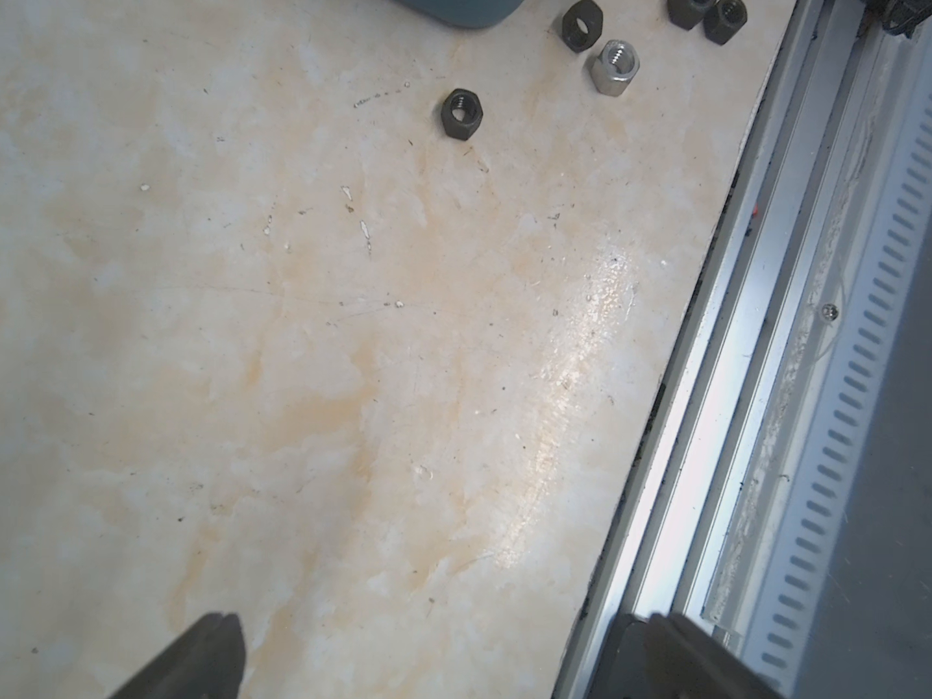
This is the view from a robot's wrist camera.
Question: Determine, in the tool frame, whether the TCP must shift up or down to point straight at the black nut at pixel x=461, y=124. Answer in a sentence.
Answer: In gripper coordinates, pointing straight at the black nut at pixel x=461, y=124 requires the gripper to move up.

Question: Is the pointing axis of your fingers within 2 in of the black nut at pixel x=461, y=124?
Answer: no

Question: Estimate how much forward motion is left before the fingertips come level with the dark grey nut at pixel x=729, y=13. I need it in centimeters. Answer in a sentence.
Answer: To be level with the dark grey nut at pixel x=729, y=13, the gripper must still advance 27.9 cm.

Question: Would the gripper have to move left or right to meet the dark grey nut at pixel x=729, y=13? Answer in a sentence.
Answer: The side of the gripper that the dark grey nut at pixel x=729, y=13 is on is the right.

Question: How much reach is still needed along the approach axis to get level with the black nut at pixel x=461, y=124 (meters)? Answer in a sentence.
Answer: The forward offset of the black nut at pixel x=461, y=124 from the gripper's fingertips along the gripper's pointing direction is 0.208 m.

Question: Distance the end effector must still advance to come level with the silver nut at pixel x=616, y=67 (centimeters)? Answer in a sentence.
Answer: Projected onto the approach axis, the distance from the fingertips to the silver nut at pixel x=616, y=67 comes to 25.4 cm.

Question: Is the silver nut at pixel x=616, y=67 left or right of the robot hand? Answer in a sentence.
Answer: Relative to the end effector, the silver nut at pixel x=616, y=67 falls on the right.

